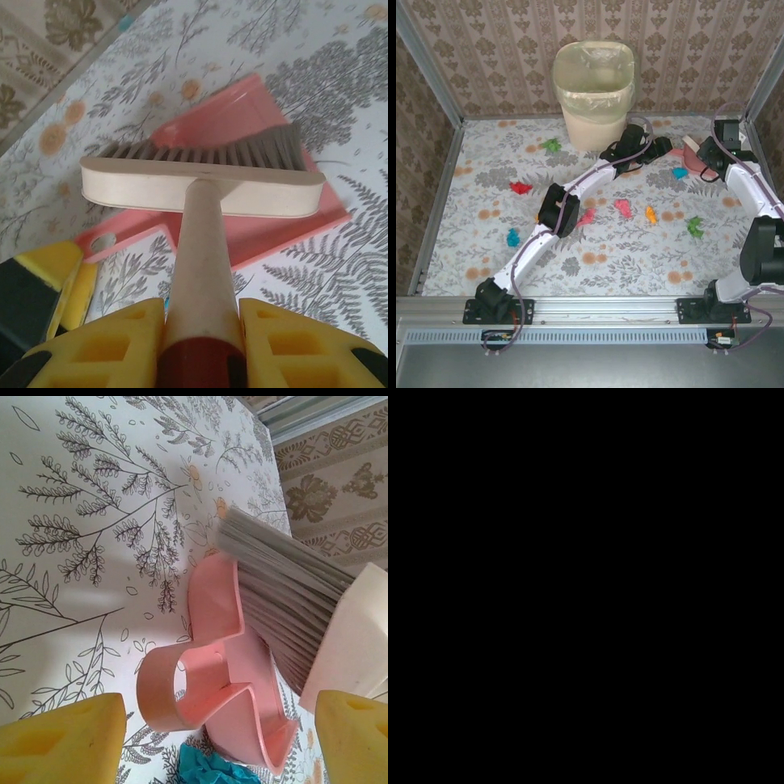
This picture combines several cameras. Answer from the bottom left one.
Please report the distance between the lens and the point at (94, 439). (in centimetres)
It's roughly 14.5 cm from the lens.
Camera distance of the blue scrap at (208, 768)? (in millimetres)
Maybe 157 mm.
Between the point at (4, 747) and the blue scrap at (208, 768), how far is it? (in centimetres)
I'd say 11.9 cm.
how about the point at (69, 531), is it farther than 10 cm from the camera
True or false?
true
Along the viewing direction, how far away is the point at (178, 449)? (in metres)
Approximately 0.203 m.
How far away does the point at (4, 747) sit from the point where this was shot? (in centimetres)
Maybe 6.4 cm.
